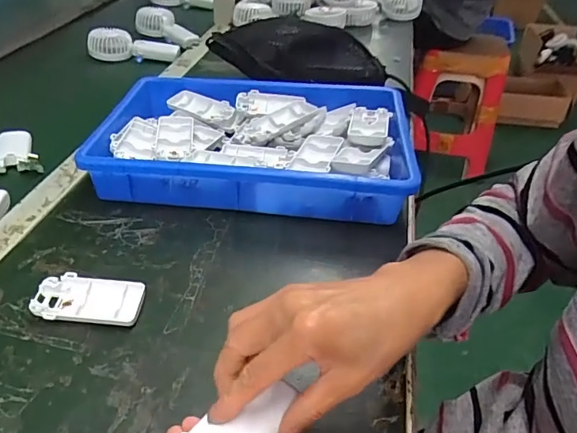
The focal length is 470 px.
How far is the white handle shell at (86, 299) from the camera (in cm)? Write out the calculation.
Edges: (34, 295), (142, 303)
Actual size: about 9.6 cm
Size in the image = sqrt((142 - 34)^2 + (303 - 295)^2) = 108 px
Depth = focal length * actual size / size in the image = 470 * 9.6 / 108 = 41.8 cm
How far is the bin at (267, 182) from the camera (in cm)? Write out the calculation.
Edges: (77, 149), (420, 177)
Actual size: about 43.2 cm
Size in the image = sqrt((420 - 77)^2 + (177 - 149)^2) = 344 px
Depth = focal length * actual size / size in the image = 470 * 43.2 / 344 = 59.0 cm
